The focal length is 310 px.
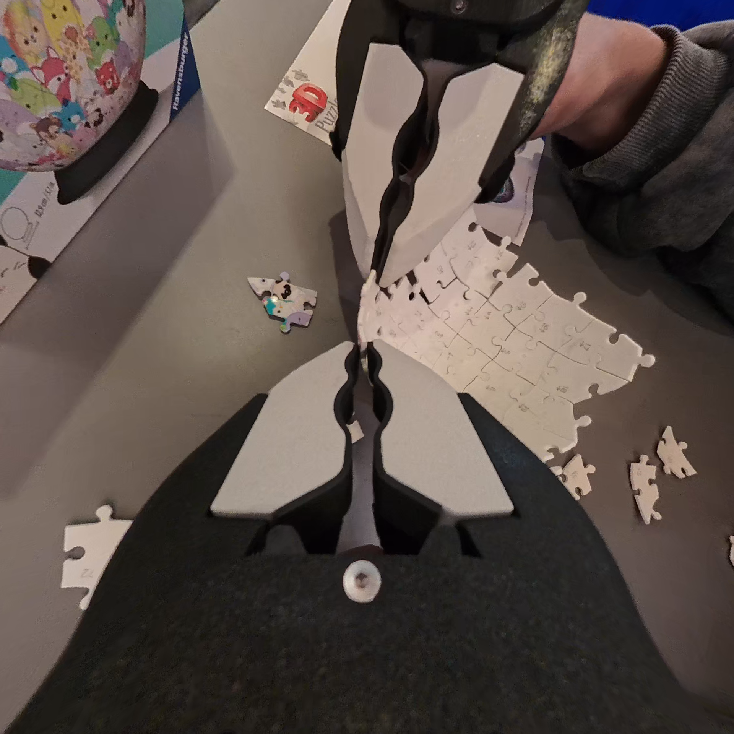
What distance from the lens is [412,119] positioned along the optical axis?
4.97 inches

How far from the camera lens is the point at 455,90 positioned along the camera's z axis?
0.120m

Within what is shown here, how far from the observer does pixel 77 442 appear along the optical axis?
5.72 inches

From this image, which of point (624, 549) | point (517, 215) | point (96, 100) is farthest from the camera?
point (517, 215)

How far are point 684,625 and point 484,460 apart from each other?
28.4 centimetres

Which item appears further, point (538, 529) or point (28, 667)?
point (28, 667)

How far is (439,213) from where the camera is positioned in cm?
12.7

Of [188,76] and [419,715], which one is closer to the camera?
[419,715]

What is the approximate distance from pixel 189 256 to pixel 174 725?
0.631 ft

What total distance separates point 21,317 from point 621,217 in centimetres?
38.9

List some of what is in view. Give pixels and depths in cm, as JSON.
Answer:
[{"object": "puzzle sheet", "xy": [512, 341], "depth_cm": 18.3}, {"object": "grey table", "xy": [166, 357], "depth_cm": 16.3}, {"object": "puzzle box", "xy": [91, 99], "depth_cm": 13.9}]

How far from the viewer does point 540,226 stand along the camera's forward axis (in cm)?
25.6

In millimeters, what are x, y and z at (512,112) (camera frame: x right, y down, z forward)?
(56, -98, 118)

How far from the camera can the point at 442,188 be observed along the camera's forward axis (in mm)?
125

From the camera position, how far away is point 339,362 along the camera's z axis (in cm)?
11.0

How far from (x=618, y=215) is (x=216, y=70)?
311mm

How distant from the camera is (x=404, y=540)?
6.76 inches

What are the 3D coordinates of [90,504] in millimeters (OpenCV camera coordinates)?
(-127, 63, 142)
